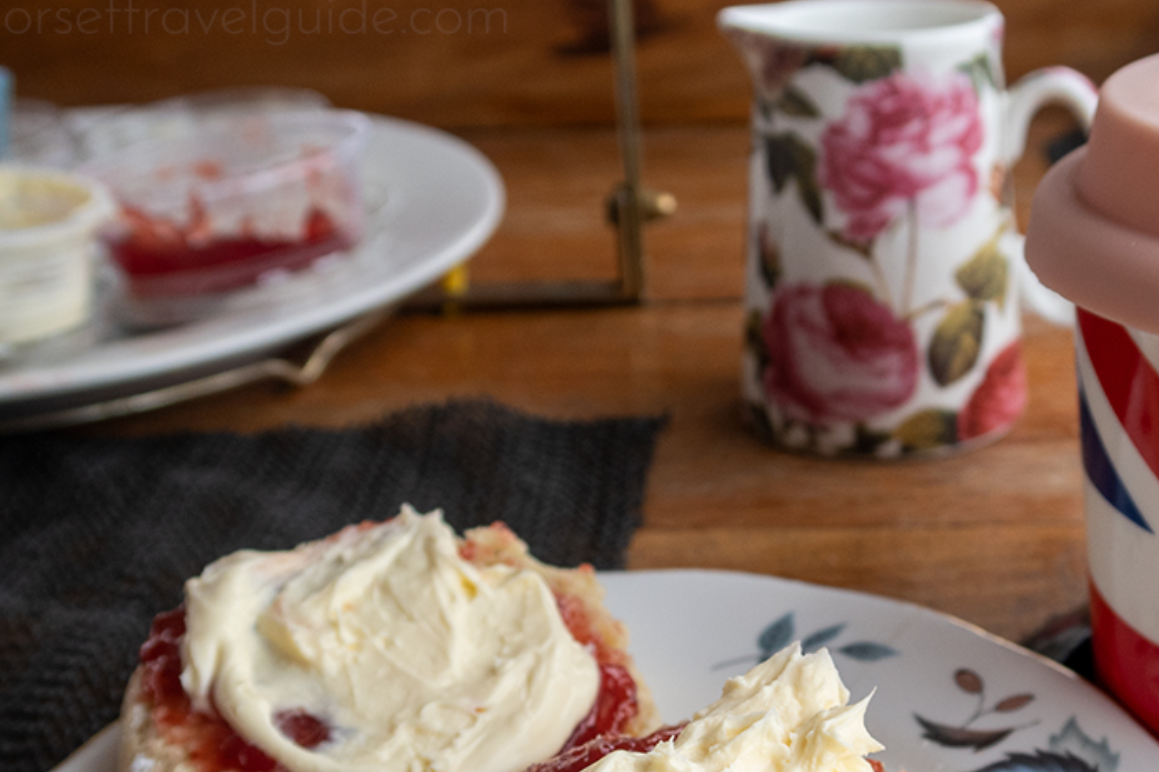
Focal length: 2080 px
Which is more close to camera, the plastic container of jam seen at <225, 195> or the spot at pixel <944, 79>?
The spot at pixel <944, 79>.
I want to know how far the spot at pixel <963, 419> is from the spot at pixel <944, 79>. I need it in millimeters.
Roughly 63 millimeters.
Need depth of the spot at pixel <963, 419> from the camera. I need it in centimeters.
Roughly 37.6 centimeters.
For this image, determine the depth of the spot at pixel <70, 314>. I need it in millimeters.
Roughly 410 millimeters.
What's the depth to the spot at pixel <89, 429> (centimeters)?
Roughly 40.1 centimeters.
